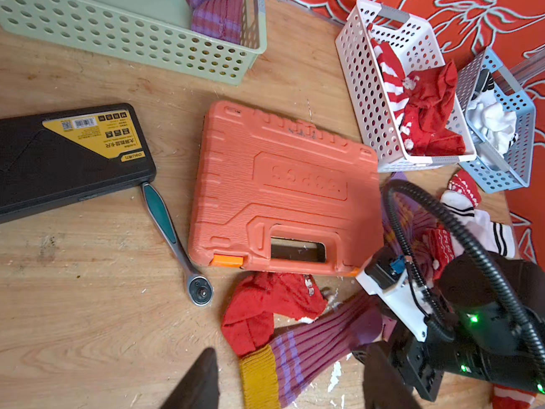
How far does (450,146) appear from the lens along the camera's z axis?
0.534m

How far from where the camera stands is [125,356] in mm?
295

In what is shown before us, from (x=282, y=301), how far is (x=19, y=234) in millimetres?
280

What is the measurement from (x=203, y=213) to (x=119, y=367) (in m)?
0.163

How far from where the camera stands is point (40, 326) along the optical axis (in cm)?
27.6

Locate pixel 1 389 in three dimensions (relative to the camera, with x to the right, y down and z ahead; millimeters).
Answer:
(-230, 147, 257)

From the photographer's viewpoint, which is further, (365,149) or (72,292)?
(365,149)

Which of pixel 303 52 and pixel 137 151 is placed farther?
pixel 303 52

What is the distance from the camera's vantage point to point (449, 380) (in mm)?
452

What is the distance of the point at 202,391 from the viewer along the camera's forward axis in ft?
0.266

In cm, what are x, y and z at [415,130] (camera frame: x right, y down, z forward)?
(27.3, -13.1, 51.5)

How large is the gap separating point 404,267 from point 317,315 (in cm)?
15.5

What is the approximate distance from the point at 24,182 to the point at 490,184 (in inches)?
31.45

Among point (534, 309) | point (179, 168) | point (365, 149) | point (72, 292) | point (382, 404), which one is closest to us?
point (382, 404)

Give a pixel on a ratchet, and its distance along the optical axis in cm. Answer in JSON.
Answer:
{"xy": [174, 237], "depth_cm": 33.2}

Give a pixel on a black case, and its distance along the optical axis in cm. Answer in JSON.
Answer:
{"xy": [5, 166], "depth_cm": 27.7}

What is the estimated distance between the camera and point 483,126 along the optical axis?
0.587 m

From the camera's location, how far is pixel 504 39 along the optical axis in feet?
2.103

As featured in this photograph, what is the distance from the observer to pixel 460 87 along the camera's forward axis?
0.643 meters
